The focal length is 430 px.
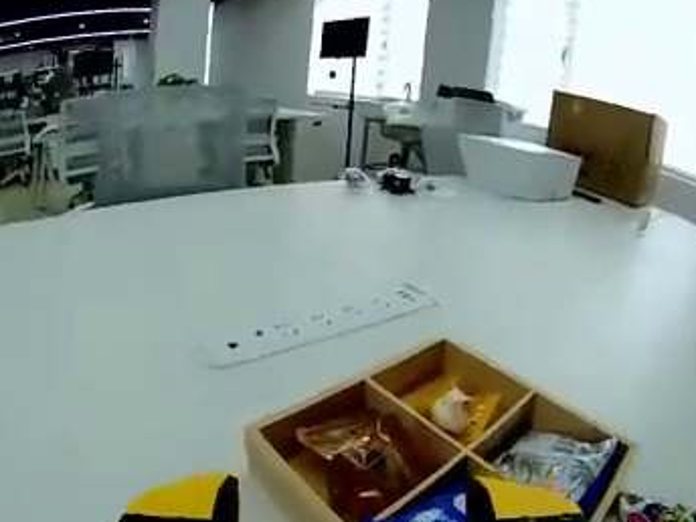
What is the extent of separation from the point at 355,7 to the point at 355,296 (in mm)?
3921

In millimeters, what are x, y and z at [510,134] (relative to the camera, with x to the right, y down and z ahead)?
(955, -752, 2298)

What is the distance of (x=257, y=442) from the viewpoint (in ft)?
0.789

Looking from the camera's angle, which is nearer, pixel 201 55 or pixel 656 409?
pixel 656 409

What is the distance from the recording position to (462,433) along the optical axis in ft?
0.939

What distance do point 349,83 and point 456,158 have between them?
2731 millimetres

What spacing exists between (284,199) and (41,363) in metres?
0.640

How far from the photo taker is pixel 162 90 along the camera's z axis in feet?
3.496

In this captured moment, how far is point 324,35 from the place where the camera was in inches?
133.07

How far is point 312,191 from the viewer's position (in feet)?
3.214

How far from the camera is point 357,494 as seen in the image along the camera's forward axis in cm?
22.4

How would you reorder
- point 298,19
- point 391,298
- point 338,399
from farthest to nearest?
point 298,19 > point 391,298 > point 338,399

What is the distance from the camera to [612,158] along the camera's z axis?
141.5 centimetres

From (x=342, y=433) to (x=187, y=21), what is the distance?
5.594 meters

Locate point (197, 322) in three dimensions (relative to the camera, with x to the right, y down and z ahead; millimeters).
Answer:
(-163, 66, 437)

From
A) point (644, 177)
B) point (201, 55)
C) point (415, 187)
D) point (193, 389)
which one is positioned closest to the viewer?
point (193, 389)

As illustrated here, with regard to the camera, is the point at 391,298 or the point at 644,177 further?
the point at 644,177

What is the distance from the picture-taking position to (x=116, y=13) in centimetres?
484.6

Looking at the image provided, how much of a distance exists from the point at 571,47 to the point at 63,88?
18.620ft

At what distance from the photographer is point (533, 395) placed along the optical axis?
0.299 metres

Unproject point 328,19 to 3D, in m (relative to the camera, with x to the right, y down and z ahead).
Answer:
(-0.194, -2.506, 3.887)

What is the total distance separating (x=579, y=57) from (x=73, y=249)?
2.649m

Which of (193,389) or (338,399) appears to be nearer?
(338,399)
